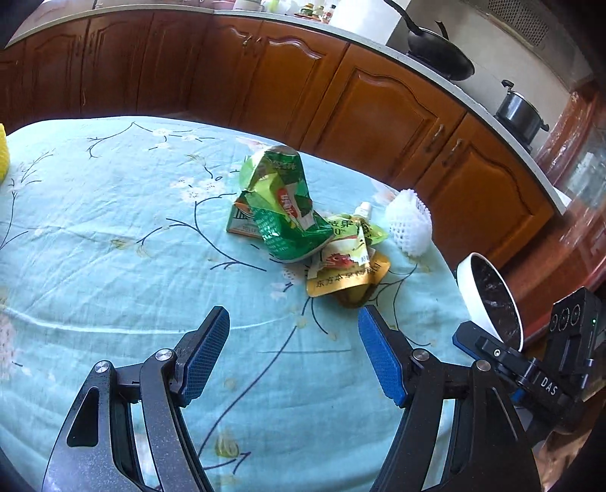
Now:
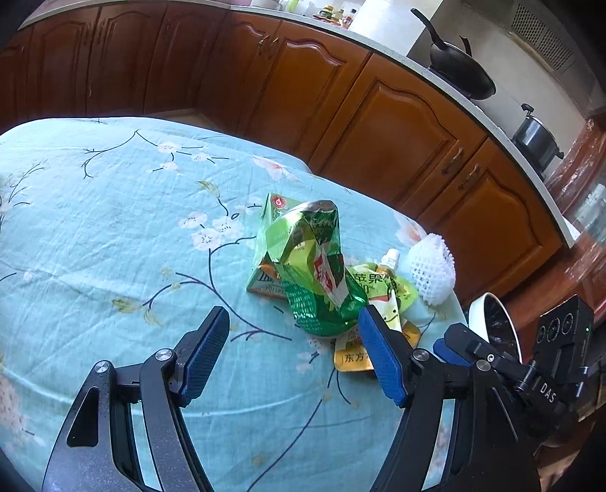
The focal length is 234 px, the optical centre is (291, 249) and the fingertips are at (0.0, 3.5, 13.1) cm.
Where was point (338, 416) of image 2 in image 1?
[314, 345]
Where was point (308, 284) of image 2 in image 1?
[273, 207]
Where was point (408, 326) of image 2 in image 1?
[377, 256]
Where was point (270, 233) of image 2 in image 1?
[241, 174]
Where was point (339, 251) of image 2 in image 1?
[307, 195]
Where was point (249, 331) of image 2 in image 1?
[227, 262]
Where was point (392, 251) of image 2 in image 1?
[365, 203]
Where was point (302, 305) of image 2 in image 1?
[268, 227]
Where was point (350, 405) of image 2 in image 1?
[327, 335]
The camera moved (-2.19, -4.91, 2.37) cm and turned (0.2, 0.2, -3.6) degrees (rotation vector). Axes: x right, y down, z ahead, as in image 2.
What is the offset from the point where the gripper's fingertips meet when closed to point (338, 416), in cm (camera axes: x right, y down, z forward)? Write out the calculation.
In image 1: (314, 345)
Lens distortion: too large to triangulate
Depth ≈ 13.3 cm
Right of the camera ≈ 3.3 cm
Down from the camera ≈ 12.0 cm
From the fingertips = (right, down, depth) - fingertips = (3.3, 12.0, 13.3) - (0.0, 3.5, 13.1) = (3.3, 8.5, 0.2) cm
Between the fingers? no
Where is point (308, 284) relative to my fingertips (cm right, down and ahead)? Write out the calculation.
In image 1: (273, 207)
Lens distortion: small
With the camera's turn undone = (273, 207) rotated by (-0.2, -0.2, 3.6) degrees = (275, 207)
Shift in y = 207 - 284 = -77 px
Pixels from centre = 207 - 249 = -42 px
Depth = (focal length × move down - pixels from centre × move ahead) / shift = (234 × (-4.91) - (-42) × 2.37) / (-77) = (-1148.94 - (-99.54)) / (-77) = -1049.4 / (-77) = 13.6 cm
Right of the camera = (x - centre x) × depth / focal length = (308 - 291) × 13.6 / 234 = 1.0 cm
Down from the camera = (y - centre y) × depth / focal length = (284 - 249) × 13.6 / 234 = 2.0 cm
From the fingertips = (right, down, depth) - fingertips = (1.0, 2.0, 13.6) - (0.0, 3.5, 13.1) = (1.0, -1.5, 0.5) cm
Between the fingers? maybe
